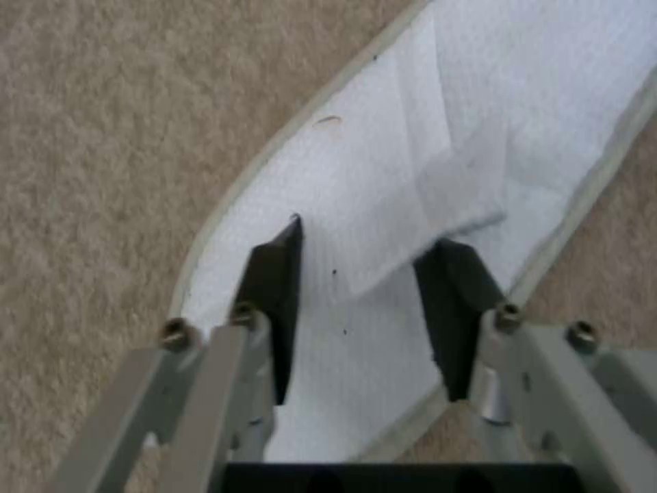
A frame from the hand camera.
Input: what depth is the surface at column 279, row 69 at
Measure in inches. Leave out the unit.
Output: 5.9
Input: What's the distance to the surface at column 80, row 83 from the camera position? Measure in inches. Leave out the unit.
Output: 6.6
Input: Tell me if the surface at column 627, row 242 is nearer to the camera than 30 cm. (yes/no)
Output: yes
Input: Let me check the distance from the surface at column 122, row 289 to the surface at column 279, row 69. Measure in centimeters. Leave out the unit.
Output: 10.7
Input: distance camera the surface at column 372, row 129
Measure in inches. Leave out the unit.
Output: 5.7
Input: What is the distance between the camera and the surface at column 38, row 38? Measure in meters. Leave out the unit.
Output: 0.174
